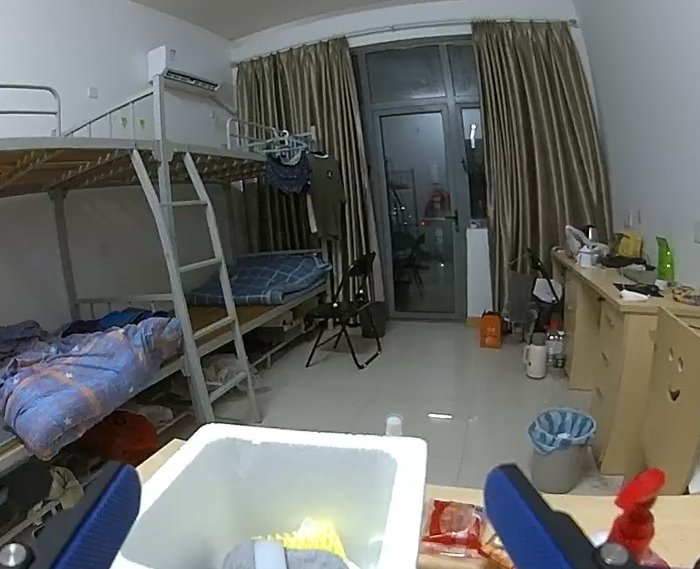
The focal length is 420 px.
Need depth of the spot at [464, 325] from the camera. 3.49 meters
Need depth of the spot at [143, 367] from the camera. 1.35 meters
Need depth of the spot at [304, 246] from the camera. 3.68 meters
